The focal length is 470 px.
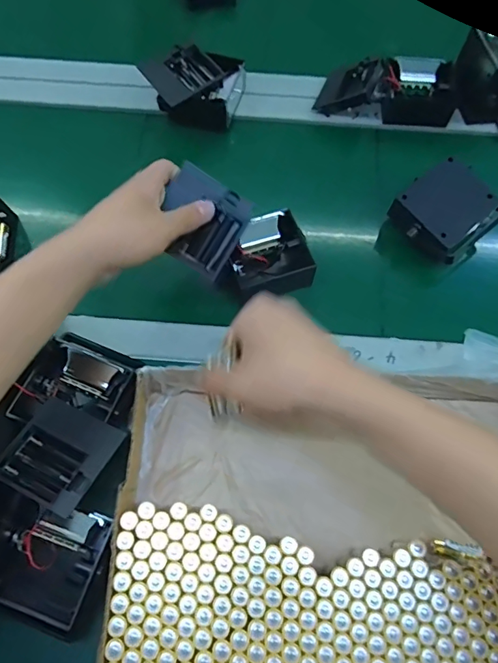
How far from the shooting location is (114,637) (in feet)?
1.099

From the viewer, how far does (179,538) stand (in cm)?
36.0

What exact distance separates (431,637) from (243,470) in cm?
19.0

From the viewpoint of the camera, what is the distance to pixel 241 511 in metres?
0.415

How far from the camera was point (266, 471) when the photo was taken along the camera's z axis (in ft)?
1.413

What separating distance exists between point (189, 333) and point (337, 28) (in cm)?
67.0

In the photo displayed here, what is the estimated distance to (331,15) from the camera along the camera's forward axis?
80.5 cm

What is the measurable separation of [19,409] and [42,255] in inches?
5.95

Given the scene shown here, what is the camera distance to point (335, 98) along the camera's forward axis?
0.602 m

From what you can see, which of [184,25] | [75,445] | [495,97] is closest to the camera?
[75,445]

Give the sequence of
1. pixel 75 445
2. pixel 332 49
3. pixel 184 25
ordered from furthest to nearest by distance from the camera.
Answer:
pixel 332 49 → pixel 184 25 → pixel 75 445

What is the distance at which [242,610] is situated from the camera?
0.342 metres

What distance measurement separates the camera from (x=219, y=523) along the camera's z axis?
365 mm

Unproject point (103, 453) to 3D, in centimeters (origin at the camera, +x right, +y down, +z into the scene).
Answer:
(-12.1, 10.2, 38.6)

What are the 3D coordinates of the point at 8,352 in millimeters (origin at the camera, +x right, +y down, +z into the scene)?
(-176, 15, 341)

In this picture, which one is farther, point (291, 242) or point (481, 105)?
point (481, 105)

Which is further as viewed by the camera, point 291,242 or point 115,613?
point 291,242

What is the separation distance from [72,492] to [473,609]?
0.317 meters

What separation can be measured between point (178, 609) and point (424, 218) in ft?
1.449

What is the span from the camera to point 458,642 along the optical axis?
1.103 ft

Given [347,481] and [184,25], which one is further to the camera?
[184,25]

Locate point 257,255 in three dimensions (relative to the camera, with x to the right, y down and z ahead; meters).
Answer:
(0.010, -0.083, 0.511)

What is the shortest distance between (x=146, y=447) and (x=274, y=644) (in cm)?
19.0
